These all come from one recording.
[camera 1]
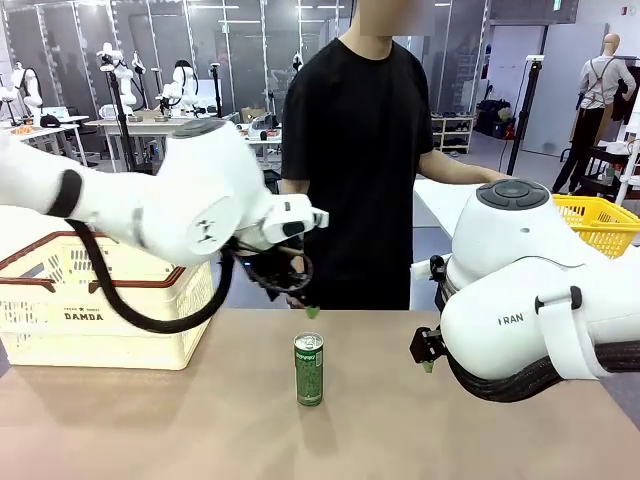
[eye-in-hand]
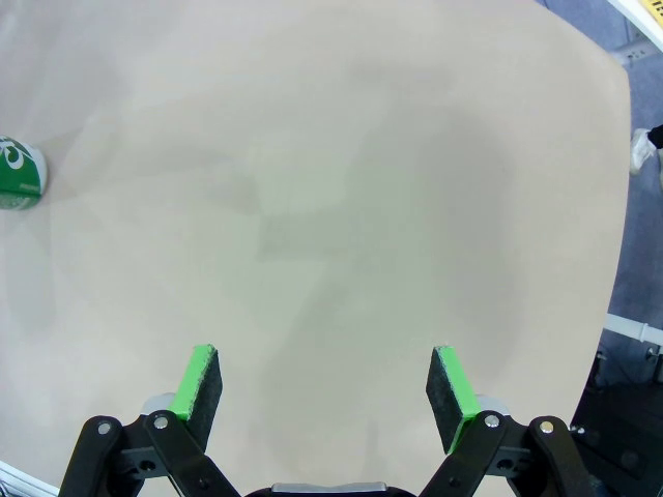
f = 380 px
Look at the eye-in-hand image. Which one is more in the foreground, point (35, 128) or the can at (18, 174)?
the can at (18, 174)
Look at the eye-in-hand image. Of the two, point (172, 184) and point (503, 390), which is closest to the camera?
point (172, 184)
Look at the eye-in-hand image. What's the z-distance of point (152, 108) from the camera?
24.0 cm
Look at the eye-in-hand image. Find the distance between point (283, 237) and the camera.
26.6 cm
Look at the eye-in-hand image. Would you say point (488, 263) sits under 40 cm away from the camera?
yes
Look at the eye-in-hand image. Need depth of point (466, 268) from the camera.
29.7 cm
